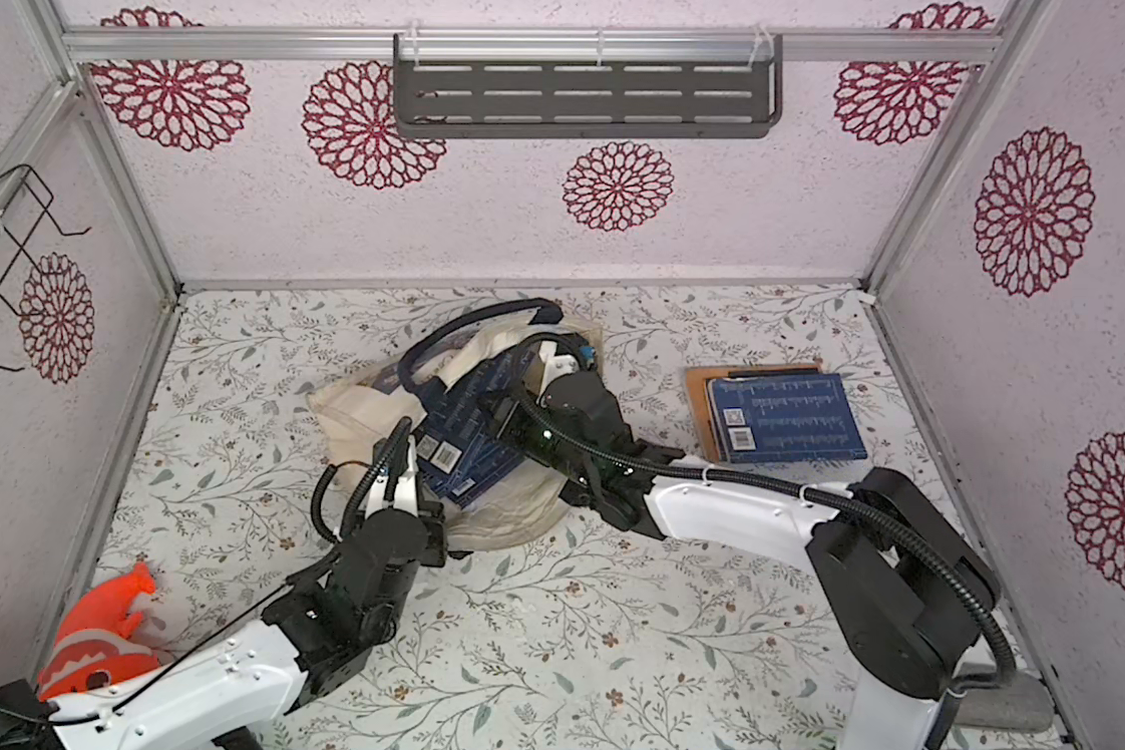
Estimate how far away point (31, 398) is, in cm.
93.4
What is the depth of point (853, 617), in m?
0.506
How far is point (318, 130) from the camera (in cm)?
106.3
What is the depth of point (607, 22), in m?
0.944
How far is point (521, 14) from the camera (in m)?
0.932
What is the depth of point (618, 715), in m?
0.820
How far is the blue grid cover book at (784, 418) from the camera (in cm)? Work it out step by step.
Edge pixels: (714, 422), (855, 414)
True size ~ 19.3 cm
Size in the image = sqrt((855 - 714)**2 + (422 - 414)**2) = 141 px
Focal length ~ 750 px
Distance from the camera = focal length * true size / size in the image = 750 * 19.3 / 141 = 102.7 cm
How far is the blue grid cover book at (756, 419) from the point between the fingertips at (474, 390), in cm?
41.4
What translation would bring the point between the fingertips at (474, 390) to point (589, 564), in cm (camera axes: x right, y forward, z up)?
14.2, 4.9, -21.9
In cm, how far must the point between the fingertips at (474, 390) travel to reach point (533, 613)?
27.4
